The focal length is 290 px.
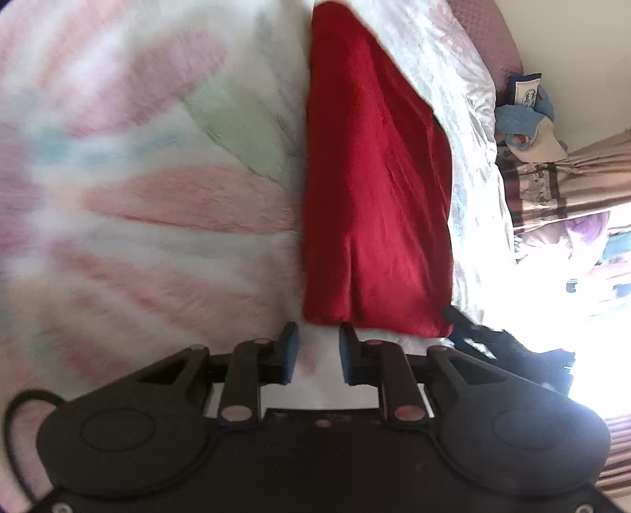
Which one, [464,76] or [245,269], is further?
[464,76]

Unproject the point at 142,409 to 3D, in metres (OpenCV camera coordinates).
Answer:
(-0.043, 0.036, 0.053)

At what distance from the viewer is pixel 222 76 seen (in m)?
0.135

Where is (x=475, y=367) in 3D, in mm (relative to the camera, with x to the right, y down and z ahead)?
(47, 34, 79)

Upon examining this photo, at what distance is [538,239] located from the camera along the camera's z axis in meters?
1.626

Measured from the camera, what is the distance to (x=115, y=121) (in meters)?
0.088

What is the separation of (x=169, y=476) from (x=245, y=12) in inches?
9.99

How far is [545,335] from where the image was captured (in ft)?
7.203

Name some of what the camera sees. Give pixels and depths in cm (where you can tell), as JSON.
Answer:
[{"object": "striped curtain", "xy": [572, 182], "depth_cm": 141.7}, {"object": "fluffy pastel blanket", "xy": [138, 178], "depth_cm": 9.6}, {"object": "small red garment", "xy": [375, 190]}, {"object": "white patterned bedsheet", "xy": [469, 138]}]

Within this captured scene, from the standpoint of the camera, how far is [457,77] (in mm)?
1156

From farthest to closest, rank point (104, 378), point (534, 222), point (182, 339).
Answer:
1. point (534, 222)
2. point (182, 339)
3. point (104, 378)

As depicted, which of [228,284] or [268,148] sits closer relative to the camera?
[228,284]

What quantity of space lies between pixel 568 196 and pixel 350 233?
2.017 meters

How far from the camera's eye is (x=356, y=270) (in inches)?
7.07

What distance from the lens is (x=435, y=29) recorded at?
1024 millimetres

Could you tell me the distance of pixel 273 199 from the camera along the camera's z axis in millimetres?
153

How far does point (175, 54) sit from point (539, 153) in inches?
85.73

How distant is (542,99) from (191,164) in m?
2.426
